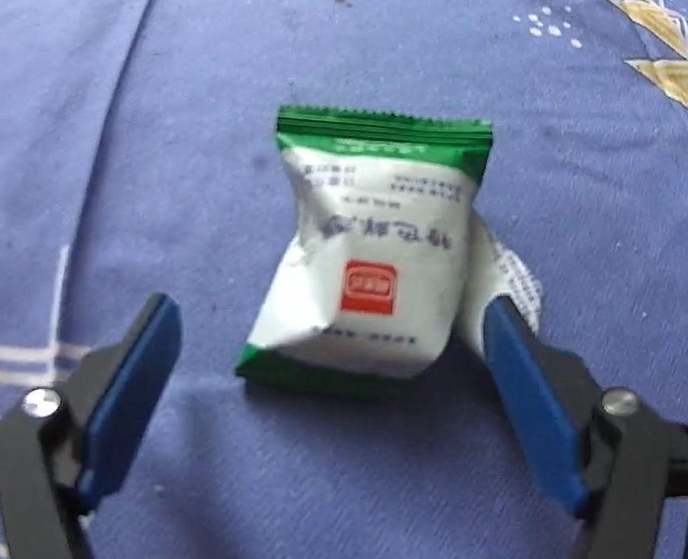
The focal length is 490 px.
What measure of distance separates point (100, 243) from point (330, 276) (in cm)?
7.8

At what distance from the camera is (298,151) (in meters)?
0.12

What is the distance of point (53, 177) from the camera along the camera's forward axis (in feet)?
0.48

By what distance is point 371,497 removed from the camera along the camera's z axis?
0.395 ft

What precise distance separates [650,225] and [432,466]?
12.3 centimetres

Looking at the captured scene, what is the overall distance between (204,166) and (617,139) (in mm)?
168

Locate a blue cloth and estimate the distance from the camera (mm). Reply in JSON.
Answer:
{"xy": [18, 125], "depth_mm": 156}

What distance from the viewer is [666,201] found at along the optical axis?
17.0 cm

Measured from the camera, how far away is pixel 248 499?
117 mm

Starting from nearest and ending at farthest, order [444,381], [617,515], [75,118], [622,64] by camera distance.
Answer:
[617,515]
[444,381]
[75,118]
[622,64]

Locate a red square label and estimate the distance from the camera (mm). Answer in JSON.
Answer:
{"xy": [368, 289], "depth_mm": 113}

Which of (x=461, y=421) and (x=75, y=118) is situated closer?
(x=461, y=421)

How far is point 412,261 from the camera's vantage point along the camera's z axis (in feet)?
0.38

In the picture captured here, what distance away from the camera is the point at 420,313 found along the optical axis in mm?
113

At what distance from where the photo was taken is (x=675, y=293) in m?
0.15

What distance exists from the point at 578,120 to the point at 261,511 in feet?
0.61

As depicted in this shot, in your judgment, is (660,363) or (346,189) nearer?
(346,189)

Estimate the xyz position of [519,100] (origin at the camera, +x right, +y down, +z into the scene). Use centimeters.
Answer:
(7.4, -7.2, 18.6)

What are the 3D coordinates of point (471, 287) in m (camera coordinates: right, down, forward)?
(0.034, 0.003, 0.130)
